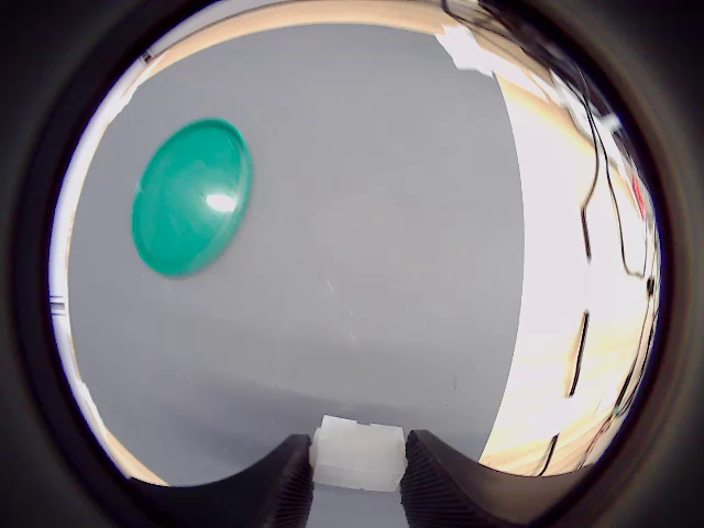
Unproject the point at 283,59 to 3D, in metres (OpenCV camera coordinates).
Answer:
(-0.046, -0.136, 0.140)

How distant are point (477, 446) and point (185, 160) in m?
0.228

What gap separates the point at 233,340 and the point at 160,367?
2.38 inches

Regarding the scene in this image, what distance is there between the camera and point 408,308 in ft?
0.438

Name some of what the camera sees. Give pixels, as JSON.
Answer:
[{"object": "small whitish block", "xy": [359, 454]}]

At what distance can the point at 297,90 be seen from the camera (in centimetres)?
13.8

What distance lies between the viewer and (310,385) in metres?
0.132

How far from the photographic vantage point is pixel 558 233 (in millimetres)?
136

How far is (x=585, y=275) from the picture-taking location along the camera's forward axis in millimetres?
135

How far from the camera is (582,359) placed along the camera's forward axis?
131mm

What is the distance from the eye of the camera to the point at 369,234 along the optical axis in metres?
0.135

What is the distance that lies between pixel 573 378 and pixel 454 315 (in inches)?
4.31

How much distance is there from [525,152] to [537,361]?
119 mm

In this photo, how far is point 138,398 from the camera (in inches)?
5.08

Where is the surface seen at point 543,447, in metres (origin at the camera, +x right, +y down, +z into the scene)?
(0.136, 0.126, 0.129)
